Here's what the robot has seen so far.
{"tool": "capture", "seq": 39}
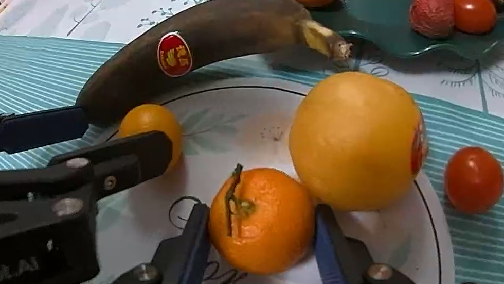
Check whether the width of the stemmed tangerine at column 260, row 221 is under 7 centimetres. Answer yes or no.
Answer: yes
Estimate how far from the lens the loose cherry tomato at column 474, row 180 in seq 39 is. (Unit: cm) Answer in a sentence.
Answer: Along the camera's viewing axis, the loose cherry tomato at column 474, row 180 in seq 39 is 10.5 centimetres out.
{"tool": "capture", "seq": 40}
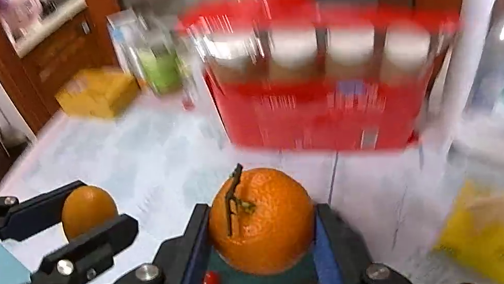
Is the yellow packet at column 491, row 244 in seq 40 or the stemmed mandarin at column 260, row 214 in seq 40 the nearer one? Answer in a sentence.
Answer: Between the yellow packet at column 491, row 244 in seq 40 and the stemmed mandarin at column 260, row 214 in seq 40, the one closer to the camera is the stemmed mandarin.
